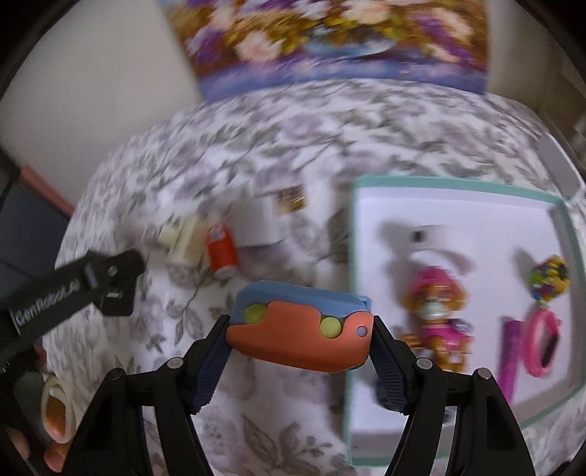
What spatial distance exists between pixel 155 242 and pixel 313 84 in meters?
0.371

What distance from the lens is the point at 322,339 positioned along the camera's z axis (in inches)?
3.73

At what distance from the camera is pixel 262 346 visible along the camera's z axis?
9.5cm

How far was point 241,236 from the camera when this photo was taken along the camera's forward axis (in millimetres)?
197

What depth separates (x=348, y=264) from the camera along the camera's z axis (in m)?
0.191

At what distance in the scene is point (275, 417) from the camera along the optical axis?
15.4 centimetres

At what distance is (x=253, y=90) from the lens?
0.356 meters

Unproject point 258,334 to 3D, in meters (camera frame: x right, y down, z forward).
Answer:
(-0.018, 0.034, 0.097)

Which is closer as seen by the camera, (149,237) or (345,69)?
(149,237)

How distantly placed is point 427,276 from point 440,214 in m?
0.088

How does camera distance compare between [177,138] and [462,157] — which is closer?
[462,157]

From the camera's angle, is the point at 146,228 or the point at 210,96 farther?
the point at 210,96

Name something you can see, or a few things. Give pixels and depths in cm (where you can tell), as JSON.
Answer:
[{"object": "teal-rimmed tray", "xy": [564, 227]}, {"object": "pink ring", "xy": [543, 344]}, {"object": "orange-and-blue toy", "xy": [300, 329], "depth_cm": 9.7}]

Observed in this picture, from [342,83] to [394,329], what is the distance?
39.1 centimetres

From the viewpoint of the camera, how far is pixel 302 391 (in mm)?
160

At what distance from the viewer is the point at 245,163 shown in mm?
267

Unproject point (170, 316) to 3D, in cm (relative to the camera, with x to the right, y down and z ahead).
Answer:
(-13.8, 6.3, 21.2)

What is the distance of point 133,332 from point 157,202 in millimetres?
188
